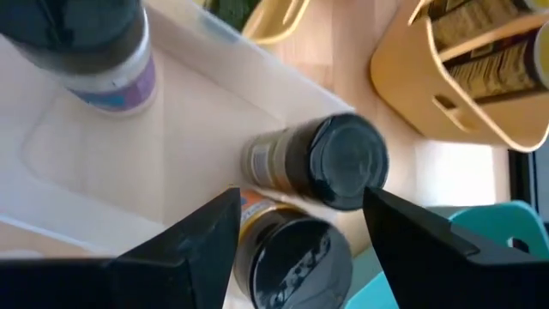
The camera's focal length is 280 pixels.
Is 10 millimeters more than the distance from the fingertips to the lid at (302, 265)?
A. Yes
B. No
B
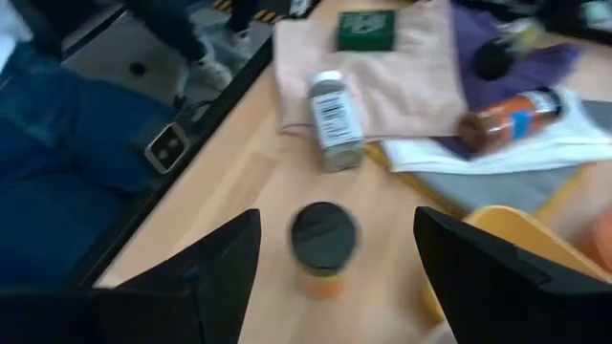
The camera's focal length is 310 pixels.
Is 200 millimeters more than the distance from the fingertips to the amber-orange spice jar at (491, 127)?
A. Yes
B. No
B
